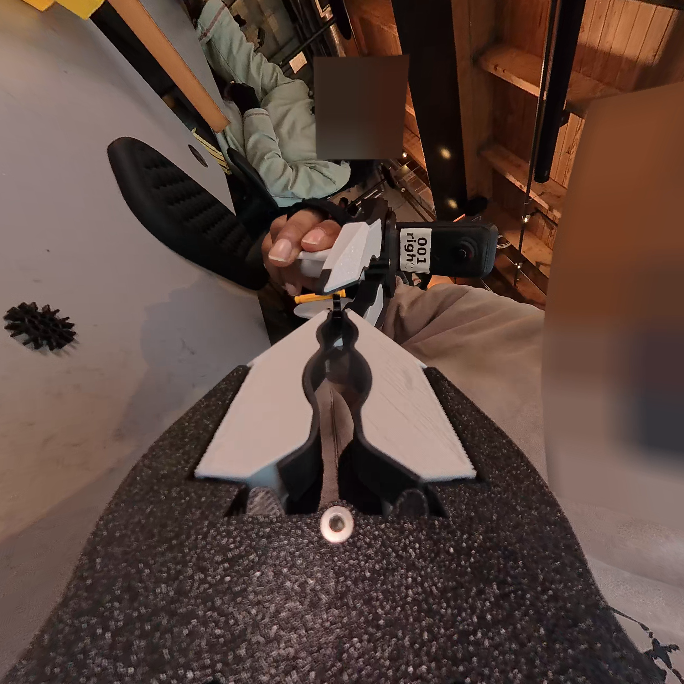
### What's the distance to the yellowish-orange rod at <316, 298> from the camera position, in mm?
It's 148 millimetres away.

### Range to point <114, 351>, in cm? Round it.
About 15 centimetres from the camera.

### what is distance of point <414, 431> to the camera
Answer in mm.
Its depth is about 74 millimetres.

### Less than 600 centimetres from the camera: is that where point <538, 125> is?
yes

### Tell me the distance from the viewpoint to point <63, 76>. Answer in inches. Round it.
Point <63, 76> sits about 10 inches away.

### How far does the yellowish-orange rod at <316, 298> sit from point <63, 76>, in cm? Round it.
Roughly 32 centimetres in a straight line.

